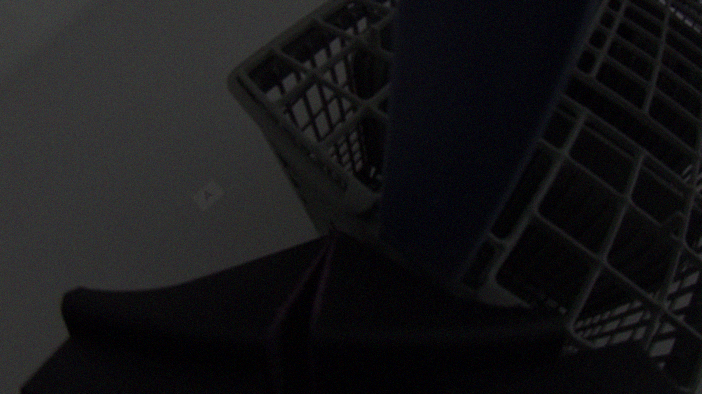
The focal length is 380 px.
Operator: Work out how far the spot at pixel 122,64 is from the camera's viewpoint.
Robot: 30.0 cm
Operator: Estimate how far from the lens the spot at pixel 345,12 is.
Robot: 14.4 cm
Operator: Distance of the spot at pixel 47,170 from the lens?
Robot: 25.2 cm
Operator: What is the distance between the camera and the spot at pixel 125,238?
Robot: 21.7 cm
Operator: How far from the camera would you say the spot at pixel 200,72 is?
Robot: 27.8 cm
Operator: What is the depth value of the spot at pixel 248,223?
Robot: 21.4 cm
